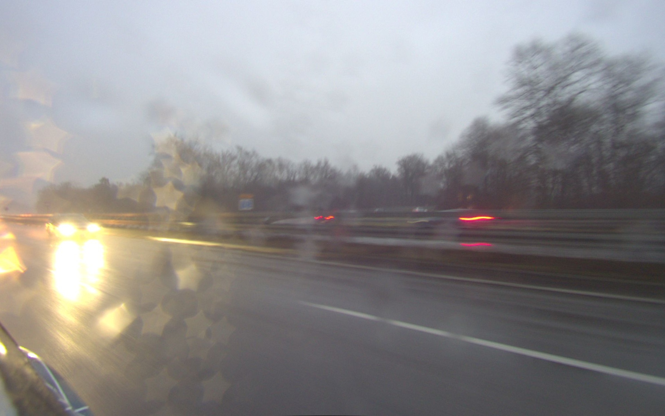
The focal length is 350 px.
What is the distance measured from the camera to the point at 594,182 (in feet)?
106

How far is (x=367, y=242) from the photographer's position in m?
11.6

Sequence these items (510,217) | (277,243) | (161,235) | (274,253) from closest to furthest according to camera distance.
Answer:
1. (510,217)
2. (274,253)
3. (277,243)
4. (161,235)

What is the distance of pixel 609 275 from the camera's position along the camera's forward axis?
6.89 metres

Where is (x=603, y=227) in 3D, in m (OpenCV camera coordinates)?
(5.96, 0.44, 7.46)

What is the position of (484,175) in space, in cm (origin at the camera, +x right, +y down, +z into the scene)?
(414, -81, 910)

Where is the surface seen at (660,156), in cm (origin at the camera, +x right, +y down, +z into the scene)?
(2765, -407, 2870)

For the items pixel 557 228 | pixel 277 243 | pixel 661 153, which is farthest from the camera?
pixel 661 153

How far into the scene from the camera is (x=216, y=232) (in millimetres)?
18409

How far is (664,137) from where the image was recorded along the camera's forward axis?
2903cm

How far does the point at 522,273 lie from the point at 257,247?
921 centimetres

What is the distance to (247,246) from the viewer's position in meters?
13.9

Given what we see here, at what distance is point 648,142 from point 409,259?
3219cm

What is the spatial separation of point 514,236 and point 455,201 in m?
1.72

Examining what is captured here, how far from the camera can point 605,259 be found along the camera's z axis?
7.76 metres

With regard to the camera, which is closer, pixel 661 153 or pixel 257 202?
pixel 661 153

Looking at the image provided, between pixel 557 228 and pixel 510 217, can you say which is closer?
pixel 557 228

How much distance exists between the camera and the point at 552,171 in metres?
39.7

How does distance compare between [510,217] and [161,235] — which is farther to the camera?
[161,235]

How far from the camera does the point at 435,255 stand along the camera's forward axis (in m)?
9.32

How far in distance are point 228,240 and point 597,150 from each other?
116ft

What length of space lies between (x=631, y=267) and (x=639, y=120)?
115 feet

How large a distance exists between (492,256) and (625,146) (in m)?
31.8
